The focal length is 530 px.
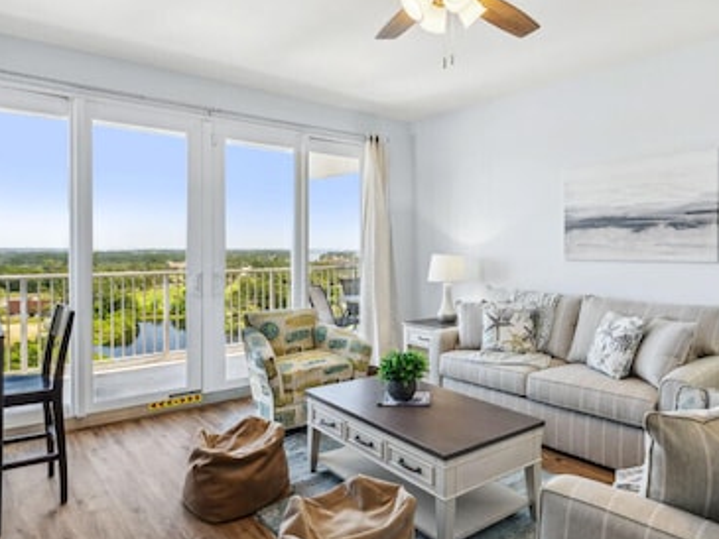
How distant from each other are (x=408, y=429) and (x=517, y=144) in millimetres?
3011

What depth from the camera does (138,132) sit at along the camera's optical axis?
4.19 meters

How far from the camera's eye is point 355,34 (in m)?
3.28

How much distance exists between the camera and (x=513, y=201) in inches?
177

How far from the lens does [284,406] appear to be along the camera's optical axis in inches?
138

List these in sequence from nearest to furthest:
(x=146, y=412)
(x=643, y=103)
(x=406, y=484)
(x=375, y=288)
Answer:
1. (x=406, y=484)
2. (x=643, y=103)
3. (x=146, y=412)
4. (x=375, y=288)

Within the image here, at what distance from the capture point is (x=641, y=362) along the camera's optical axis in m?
2.94

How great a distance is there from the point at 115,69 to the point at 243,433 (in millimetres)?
2797

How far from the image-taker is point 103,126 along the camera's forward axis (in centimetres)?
403

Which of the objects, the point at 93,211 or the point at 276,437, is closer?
the point at 276,437

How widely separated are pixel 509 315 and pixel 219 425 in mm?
2224

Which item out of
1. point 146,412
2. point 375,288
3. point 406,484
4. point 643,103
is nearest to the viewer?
point 406,484

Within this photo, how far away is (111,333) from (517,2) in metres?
3.80

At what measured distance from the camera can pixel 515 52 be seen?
136 inches

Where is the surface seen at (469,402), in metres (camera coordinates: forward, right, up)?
(2.68, 0.58, -0.68)

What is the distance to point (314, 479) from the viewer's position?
9.44 feet

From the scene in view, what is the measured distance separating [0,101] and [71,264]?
1.13 metres

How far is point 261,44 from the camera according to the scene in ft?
11.5

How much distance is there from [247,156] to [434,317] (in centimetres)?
238

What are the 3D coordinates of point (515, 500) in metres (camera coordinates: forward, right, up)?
(2.38, 0.73, -1.06)

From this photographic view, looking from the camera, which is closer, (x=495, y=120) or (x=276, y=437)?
(x=276, y=437)

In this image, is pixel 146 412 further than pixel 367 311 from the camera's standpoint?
No

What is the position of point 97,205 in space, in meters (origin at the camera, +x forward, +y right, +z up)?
(4.02, -1.84, 0.46)
